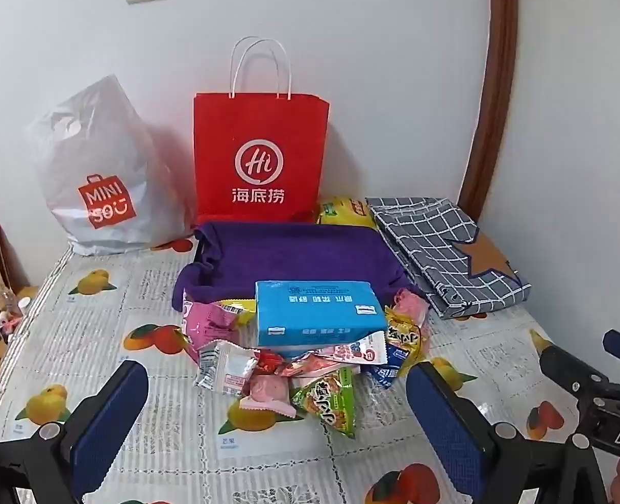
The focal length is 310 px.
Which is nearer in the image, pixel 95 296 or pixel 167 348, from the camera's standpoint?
pixel 167 348

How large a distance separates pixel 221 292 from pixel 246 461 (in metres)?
0.22

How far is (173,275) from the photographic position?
476mm

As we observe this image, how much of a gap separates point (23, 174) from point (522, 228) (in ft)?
3.91

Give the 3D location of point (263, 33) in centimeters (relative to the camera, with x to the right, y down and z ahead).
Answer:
(-7.7, -42.6, 49.7)

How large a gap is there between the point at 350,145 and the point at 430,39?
338mm

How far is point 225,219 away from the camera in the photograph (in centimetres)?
58.1

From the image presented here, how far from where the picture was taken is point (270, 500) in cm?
21.3

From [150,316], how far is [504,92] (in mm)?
906

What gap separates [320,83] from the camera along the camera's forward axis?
58.3cm

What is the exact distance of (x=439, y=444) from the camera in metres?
0.08

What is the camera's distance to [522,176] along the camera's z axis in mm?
625

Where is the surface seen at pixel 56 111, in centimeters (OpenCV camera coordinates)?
(-36.6, -22.2, 31.8)

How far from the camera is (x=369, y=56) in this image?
22.37 inches

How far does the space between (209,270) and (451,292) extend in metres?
0.38

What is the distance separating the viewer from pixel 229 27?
47.5 cm

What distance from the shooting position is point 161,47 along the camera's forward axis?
458 mm

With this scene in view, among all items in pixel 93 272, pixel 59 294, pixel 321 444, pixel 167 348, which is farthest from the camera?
pixel 93 272

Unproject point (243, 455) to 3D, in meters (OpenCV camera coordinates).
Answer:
(-0.059, 0.191, 0.246)

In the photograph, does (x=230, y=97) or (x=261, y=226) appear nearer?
(x=230, y=97)

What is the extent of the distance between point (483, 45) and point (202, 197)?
783 mm

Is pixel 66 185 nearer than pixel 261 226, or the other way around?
pixel 66 185

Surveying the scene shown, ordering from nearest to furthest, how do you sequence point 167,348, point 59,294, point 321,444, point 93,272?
point 321,444 → point 167,348 → point 59,294 → point 93,272
